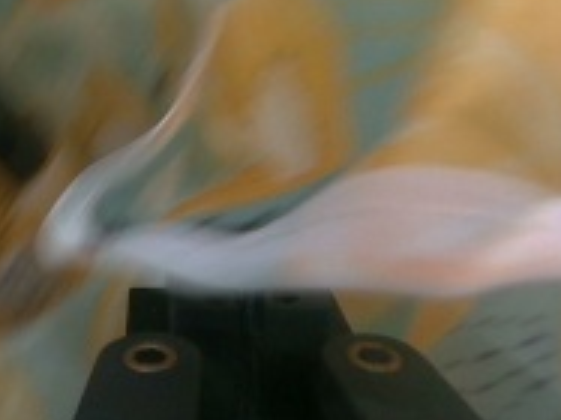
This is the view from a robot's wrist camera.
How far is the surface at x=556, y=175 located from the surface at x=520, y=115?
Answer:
about 1.7 centimeters
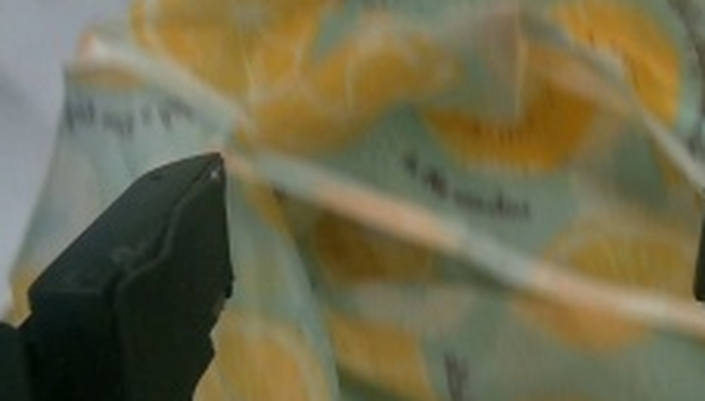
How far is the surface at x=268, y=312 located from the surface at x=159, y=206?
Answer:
about 9.0 centimeters
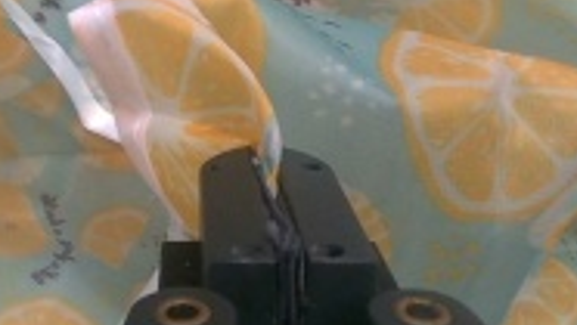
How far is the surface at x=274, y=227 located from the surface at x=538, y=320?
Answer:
about 17.5 centimeters
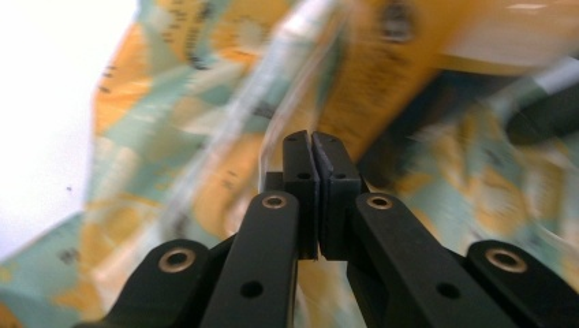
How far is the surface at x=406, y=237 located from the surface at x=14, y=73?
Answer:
about 24.1 centimeters
